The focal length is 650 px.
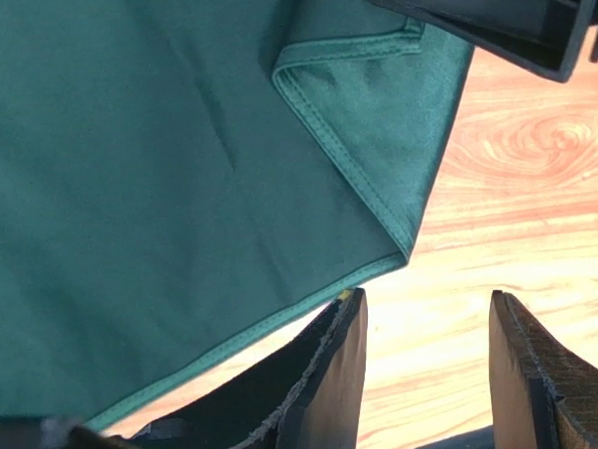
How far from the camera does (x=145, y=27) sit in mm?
238

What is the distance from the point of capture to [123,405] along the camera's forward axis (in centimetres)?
28.7

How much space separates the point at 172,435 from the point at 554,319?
0.315 m

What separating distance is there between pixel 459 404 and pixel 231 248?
160mm

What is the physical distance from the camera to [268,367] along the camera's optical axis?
0.100 m

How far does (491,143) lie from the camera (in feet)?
0.961

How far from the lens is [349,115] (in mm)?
269

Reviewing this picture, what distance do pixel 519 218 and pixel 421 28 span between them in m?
0.112

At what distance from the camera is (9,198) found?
0.810 feet

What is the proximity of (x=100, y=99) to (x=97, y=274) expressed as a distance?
67mm

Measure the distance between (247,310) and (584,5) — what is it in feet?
0.602

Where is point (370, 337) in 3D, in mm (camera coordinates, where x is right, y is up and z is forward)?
(35, -54, 312)

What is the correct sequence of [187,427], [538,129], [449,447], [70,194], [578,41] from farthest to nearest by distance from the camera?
[449,447], [538,129], [70,194], [578,41], [187,427]

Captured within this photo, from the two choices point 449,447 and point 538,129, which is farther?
point 449,447

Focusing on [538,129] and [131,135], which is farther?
[538,129]

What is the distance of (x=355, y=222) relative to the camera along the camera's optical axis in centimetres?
28.8

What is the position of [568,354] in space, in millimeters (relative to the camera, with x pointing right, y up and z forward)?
(43, -21, 98)

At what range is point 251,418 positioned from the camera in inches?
3.09

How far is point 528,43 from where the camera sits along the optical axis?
200mm

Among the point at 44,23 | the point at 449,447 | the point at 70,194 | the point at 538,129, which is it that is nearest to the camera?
the point at 44,23

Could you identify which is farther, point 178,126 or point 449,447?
point 449,447

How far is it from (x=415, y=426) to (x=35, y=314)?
19.1 centimetres

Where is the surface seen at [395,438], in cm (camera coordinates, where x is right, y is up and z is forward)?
(5.2, -11.4, 33.9)
